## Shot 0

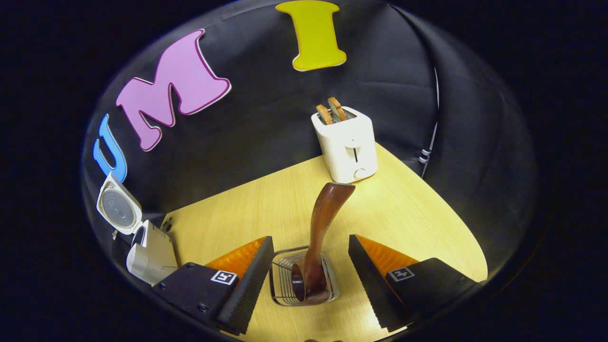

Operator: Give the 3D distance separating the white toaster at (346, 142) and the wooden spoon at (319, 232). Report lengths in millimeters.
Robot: 220 mm
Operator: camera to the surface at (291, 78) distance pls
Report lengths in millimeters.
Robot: 313 mm
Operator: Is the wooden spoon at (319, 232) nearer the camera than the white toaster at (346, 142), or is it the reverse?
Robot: the wooden spoon
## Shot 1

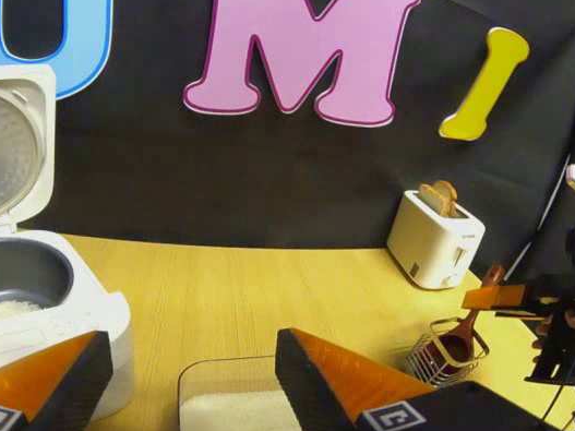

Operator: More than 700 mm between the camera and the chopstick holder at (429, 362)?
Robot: no
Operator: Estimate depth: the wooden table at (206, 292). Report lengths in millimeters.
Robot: 590 mm
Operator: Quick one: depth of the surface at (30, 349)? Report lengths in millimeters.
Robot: 195 mm
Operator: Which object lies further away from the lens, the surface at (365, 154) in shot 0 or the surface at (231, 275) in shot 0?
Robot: the surface at (365, 154) in shot 0
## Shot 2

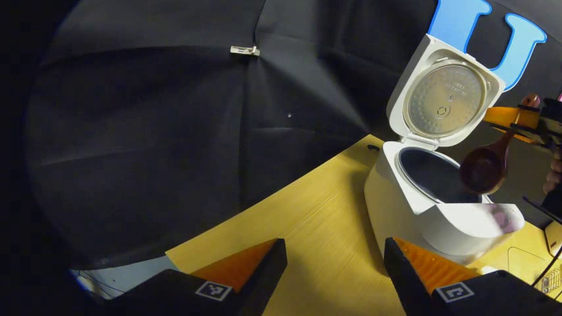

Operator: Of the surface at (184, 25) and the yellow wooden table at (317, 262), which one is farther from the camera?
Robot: the surface at (184, 25)
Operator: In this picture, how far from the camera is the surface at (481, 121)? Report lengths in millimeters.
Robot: 381 mm
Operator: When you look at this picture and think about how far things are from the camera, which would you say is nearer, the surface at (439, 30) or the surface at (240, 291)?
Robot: the surface at (240, 291)
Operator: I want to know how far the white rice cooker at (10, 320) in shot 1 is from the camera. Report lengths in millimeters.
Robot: 208 mm
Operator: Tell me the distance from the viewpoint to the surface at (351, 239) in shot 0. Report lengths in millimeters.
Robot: 133 mm
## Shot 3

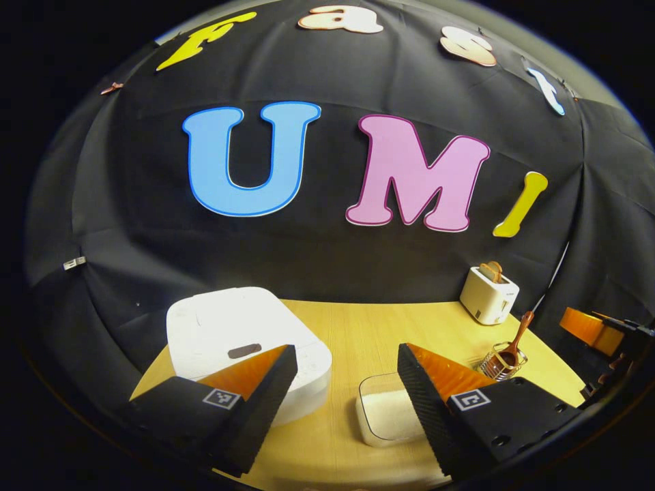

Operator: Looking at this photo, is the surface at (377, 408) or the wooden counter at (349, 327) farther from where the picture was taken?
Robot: the wooden counter at (349, 327)
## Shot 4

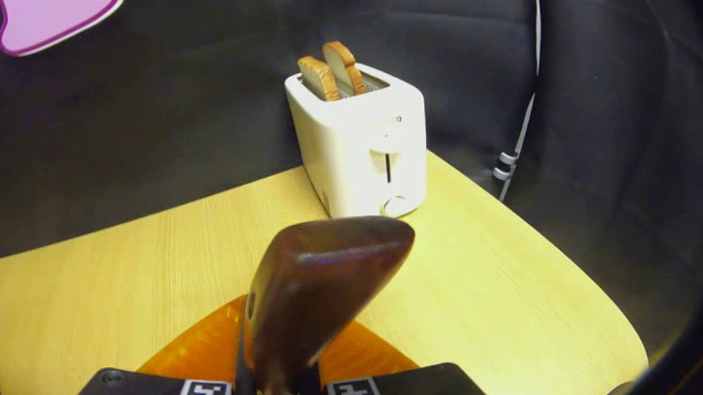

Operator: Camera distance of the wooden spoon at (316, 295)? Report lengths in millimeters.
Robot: 64 mm
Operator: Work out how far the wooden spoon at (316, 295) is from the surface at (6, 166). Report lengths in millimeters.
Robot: 454 mm
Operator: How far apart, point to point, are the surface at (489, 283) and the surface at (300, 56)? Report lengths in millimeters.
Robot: 384 mm
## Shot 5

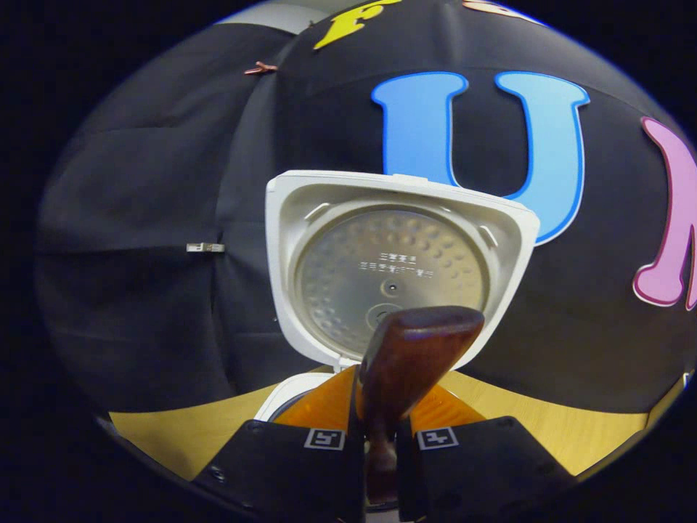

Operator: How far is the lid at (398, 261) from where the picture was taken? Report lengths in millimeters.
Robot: 190 mm
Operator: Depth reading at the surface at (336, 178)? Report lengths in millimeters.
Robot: 155 mm
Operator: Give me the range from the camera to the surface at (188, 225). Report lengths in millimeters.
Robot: 387 mm
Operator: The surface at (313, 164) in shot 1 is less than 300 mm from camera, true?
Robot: no
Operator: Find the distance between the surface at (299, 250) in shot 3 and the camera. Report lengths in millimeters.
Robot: 578 mm
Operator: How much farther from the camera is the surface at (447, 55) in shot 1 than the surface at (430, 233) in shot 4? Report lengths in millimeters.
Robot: 153 mm
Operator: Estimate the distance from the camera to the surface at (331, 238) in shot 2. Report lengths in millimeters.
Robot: 340 mm
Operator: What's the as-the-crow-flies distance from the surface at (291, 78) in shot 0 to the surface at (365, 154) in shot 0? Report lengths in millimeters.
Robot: 279 mm
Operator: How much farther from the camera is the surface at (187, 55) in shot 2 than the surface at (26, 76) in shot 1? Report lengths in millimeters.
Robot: 183 mm
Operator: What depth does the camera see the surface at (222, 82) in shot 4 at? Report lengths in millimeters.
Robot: 328 mm
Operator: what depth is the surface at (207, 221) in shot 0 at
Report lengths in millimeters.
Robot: 433 mm
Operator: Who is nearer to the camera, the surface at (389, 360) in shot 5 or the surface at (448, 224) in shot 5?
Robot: the surface at (389, 360) in shot 5
